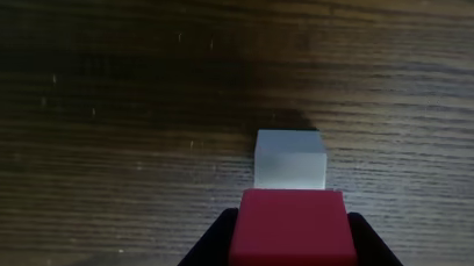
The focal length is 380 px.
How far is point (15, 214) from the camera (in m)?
0.16
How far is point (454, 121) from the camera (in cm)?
16.1
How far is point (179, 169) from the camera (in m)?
0.16
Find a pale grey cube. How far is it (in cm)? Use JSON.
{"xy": [289, 149], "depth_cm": 13.3}
